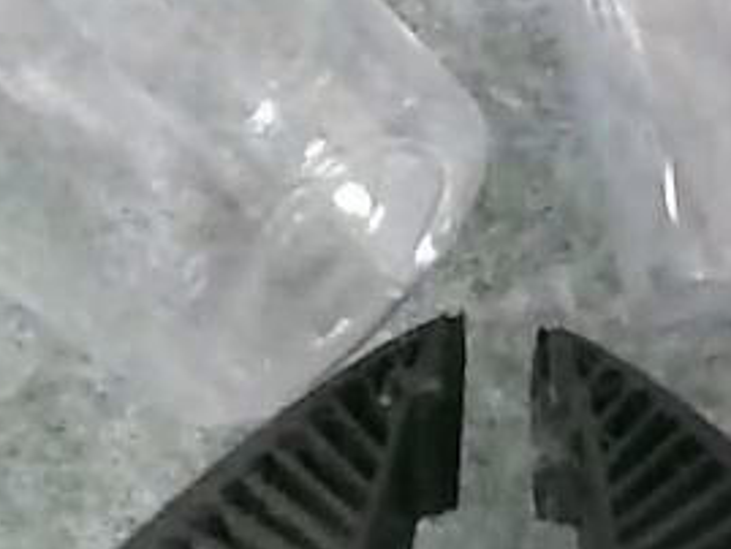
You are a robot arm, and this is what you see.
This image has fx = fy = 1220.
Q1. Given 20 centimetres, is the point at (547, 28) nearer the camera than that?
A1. Yes

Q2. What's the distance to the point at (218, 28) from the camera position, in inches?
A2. 5.9 inches

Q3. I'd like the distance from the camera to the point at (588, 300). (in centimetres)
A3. 14.1 centimetres

